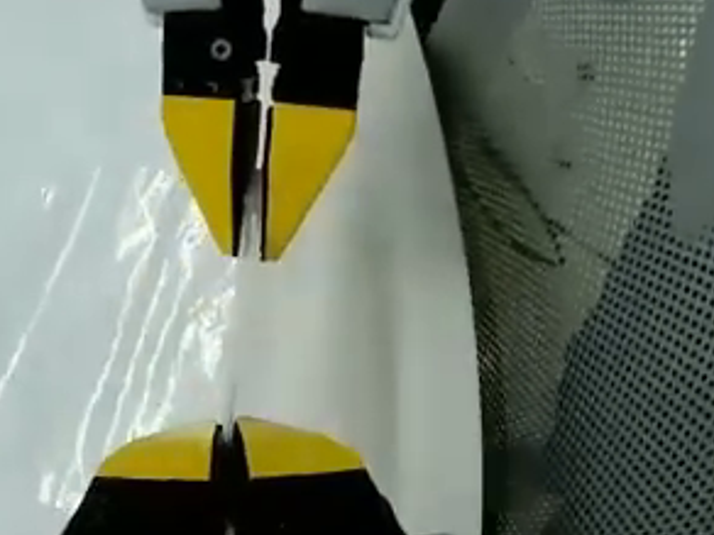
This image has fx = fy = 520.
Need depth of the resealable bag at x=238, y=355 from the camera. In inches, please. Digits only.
8
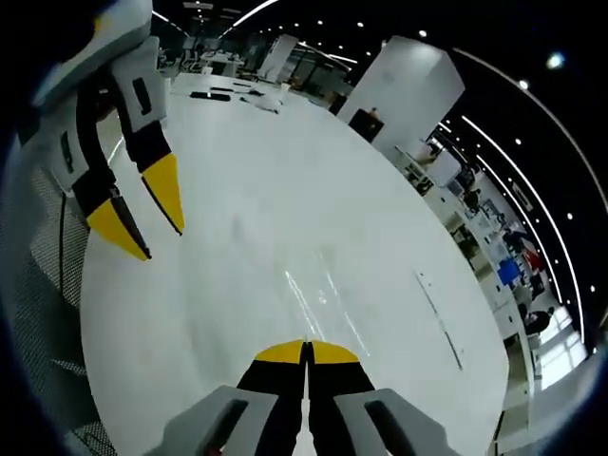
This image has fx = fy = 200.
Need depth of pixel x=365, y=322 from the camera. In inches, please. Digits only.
10
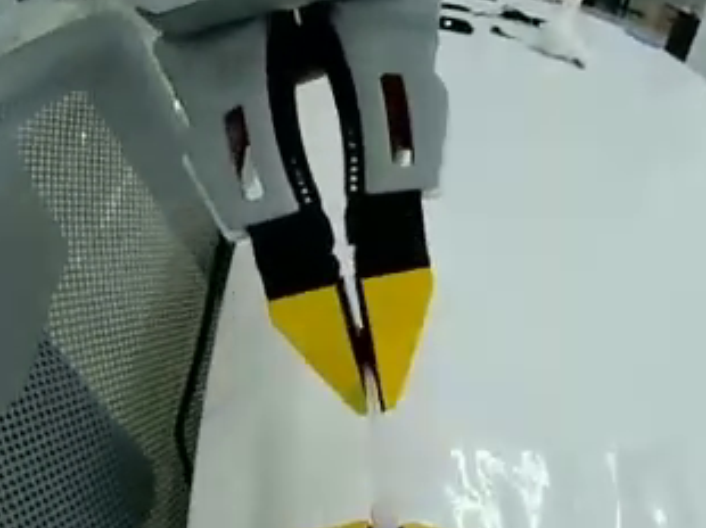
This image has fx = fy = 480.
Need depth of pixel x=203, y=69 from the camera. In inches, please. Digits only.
5
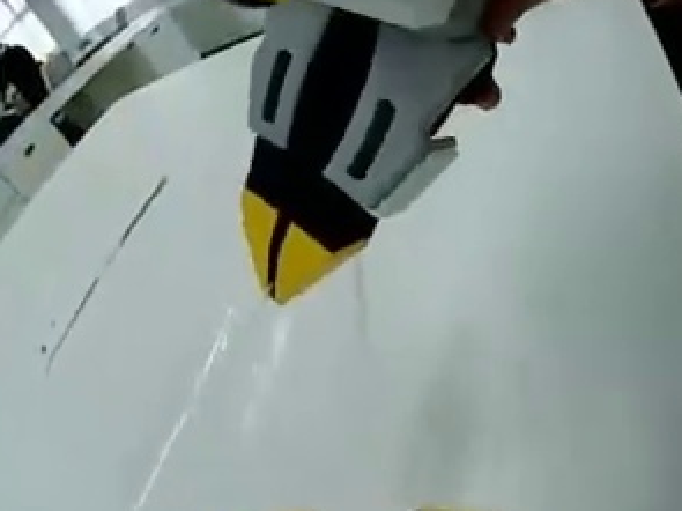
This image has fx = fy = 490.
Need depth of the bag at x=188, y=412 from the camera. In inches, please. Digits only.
12
